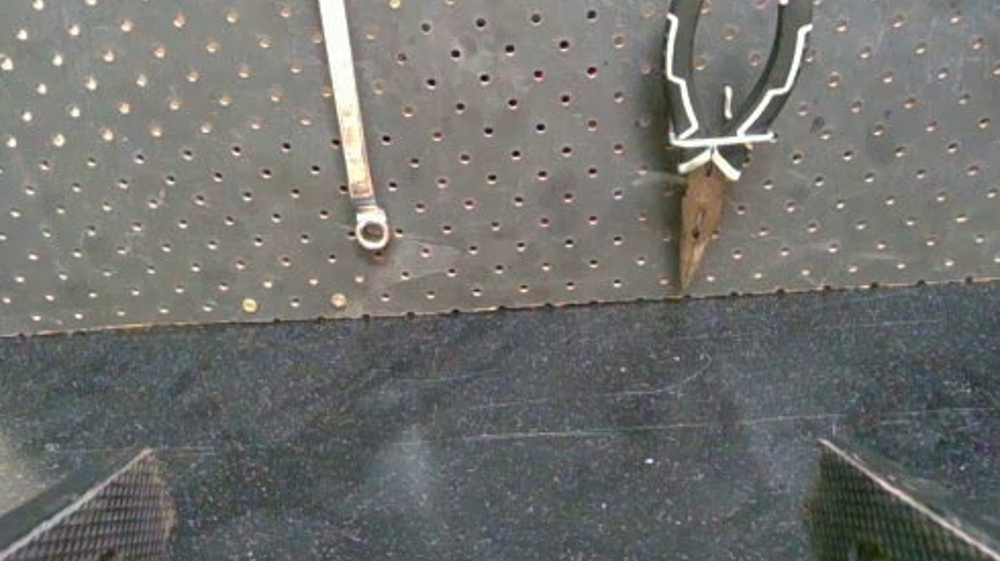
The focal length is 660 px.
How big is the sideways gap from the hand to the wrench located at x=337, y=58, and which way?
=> For the wrench located at x=337, y=58: 79 millimeters to the left.
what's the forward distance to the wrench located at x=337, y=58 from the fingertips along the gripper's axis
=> 246 millimeters forward.
